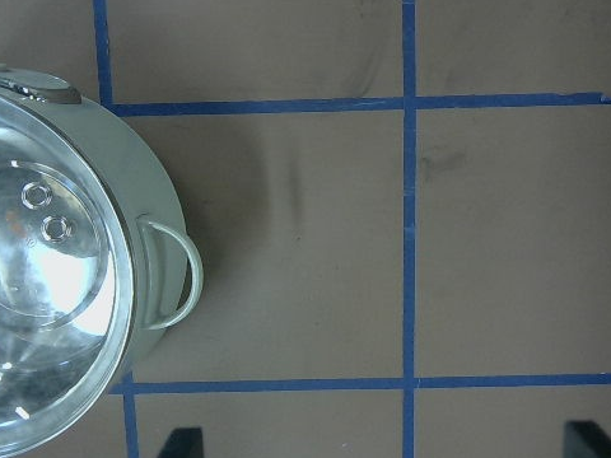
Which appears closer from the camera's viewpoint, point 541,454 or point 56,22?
point 56,22

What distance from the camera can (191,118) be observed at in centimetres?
48.0

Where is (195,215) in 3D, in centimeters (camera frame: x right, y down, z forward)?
(-9.1, -1.1, 49.4)

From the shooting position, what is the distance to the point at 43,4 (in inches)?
18.53

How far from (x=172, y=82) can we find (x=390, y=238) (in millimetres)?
217

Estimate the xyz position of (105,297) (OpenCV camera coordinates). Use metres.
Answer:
(-0.142, 0.048, 0.427)

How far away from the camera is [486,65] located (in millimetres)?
457

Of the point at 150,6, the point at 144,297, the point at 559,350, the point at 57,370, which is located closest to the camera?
the point at 144,297

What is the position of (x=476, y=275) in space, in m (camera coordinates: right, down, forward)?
(0.144, 0.039, 0.489)

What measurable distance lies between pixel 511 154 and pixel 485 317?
13.9 centimetres

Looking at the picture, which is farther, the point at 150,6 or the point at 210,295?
the point at 210,295

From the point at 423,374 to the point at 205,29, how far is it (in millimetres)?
339

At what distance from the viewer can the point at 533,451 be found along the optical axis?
0.52 m

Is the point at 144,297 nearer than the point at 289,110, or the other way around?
the point at 144,297

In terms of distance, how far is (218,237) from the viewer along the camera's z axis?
49.7 cm

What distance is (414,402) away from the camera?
0.51 m

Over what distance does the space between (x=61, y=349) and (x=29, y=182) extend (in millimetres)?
123

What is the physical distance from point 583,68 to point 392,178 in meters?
0.17

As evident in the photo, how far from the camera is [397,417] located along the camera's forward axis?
517 mm

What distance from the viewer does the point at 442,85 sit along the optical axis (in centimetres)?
46.2

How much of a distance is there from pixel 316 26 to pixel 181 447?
389mm

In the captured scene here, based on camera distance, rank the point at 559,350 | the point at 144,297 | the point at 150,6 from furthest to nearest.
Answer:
the point at 559,350
the point at 150,6
the point at 144,297

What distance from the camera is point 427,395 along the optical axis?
51.1 centimetres
